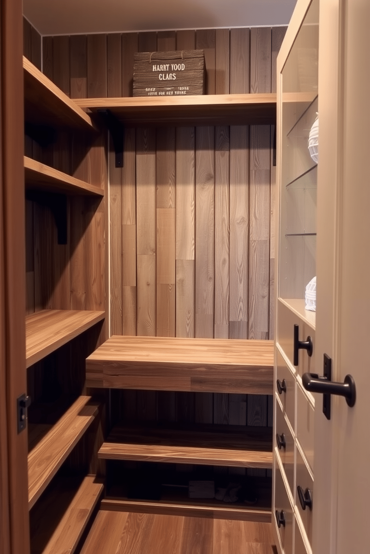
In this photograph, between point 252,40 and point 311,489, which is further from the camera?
point 252,40

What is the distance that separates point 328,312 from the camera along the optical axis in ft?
2.80

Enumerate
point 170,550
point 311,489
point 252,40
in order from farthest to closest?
1. point 252,40
2. point 170,550
3. point 311,489

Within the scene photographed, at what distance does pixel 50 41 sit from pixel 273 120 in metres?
1.31

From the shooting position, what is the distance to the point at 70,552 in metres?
1.67

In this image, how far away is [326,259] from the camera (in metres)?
0.87

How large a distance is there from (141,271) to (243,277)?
575mm

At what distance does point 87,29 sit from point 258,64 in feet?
3.08

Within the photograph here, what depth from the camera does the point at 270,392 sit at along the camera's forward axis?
186 centimetres

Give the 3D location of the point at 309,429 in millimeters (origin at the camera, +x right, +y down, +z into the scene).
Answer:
(338, 416, 1117)

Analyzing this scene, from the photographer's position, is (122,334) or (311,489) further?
(122,334)

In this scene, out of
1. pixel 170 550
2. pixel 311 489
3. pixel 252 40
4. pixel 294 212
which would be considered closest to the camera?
pixel 311 489

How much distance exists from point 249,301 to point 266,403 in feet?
1.91

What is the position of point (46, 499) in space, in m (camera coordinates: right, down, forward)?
(-0.69, 1.11, 2.04)

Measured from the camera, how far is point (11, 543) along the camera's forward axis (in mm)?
875

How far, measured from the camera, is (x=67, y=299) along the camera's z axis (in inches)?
90.4

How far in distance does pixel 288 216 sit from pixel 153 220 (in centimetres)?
94

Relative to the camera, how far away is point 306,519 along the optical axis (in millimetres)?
1171

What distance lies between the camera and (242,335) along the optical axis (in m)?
2.27

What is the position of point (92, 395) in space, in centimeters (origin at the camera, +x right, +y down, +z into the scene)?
(-50, 64, 221)

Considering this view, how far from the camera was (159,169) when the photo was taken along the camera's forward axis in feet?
7.47

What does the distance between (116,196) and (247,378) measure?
48.0 inches

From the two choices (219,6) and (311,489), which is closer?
(311,489)
